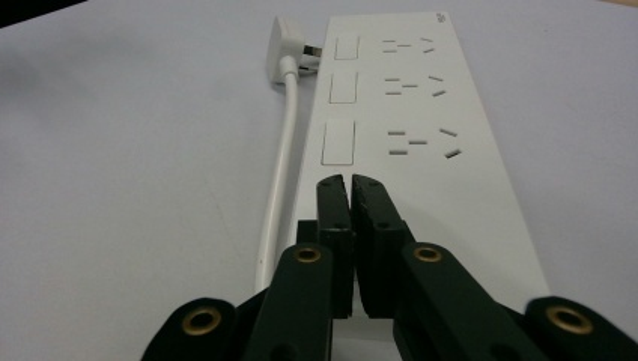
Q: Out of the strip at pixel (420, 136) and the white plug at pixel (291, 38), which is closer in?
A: the strip
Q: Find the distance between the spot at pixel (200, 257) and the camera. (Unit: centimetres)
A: 15cm
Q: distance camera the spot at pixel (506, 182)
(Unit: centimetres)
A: 13cm
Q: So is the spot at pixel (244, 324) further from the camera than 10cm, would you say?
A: no
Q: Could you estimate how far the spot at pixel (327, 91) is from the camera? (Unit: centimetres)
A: 18cm
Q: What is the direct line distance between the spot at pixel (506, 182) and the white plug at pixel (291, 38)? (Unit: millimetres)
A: 150mm
